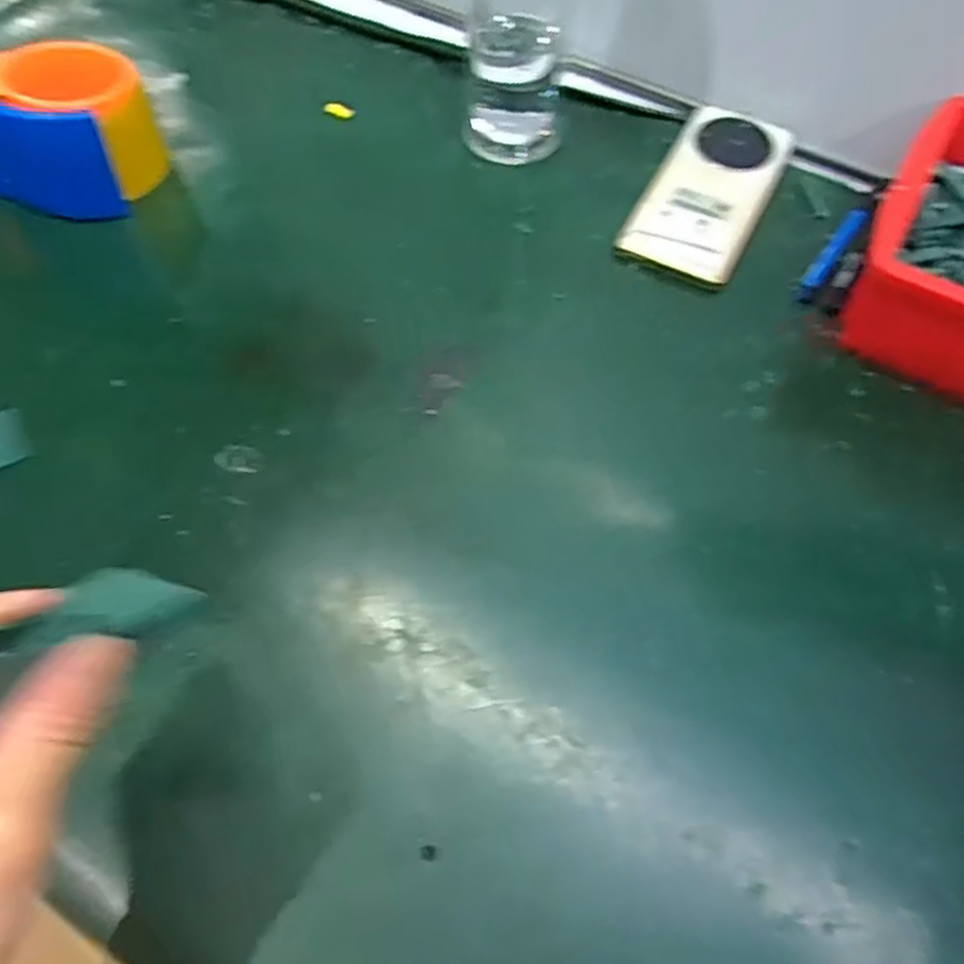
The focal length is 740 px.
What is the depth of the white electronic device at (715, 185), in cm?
50.7
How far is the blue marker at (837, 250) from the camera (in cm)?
48.7
